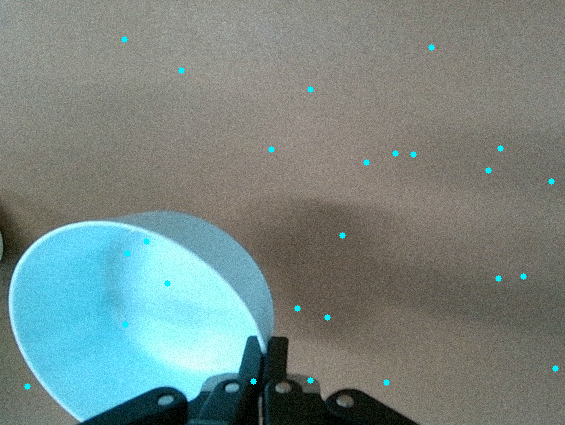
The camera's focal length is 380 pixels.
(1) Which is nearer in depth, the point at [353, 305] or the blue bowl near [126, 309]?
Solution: The blue bowl near [126, 309].
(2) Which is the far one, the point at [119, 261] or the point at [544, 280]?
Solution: The point at [544, 280].
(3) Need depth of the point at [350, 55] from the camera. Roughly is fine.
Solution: 234 mm.
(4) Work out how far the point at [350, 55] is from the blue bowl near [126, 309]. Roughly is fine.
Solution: 197 mm.
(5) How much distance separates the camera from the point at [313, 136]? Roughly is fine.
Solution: 257 mm.
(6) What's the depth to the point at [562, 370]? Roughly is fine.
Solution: 254 mm.
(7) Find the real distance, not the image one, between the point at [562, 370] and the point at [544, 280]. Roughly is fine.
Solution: 72 mm.
